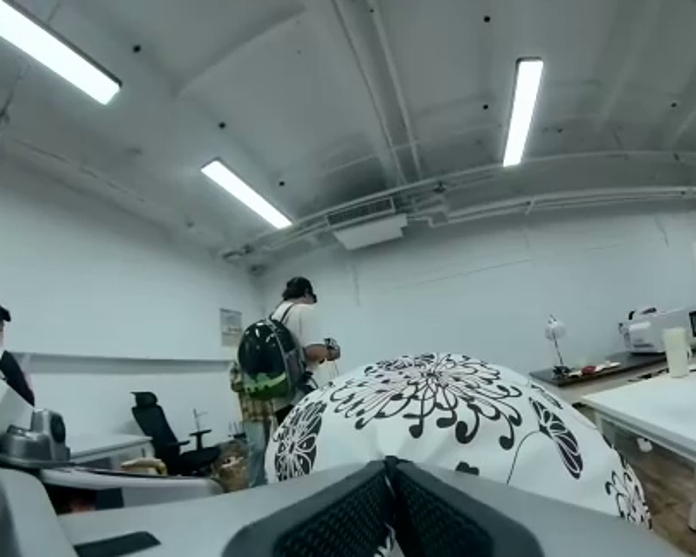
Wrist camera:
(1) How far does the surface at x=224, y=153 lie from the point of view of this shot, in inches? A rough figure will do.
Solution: Maybe 102 inches.
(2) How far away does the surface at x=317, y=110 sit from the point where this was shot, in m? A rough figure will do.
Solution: Somewhere near 2.38 metres.
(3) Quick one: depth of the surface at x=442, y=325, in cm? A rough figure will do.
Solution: About 324 centimetres from the camera.
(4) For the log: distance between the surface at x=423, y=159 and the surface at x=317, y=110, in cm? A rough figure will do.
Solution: It's about 152 centimetres.
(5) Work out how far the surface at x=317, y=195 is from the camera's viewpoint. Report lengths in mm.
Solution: I'd say 3460 millimetres.
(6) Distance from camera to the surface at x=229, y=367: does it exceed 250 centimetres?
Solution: Yes
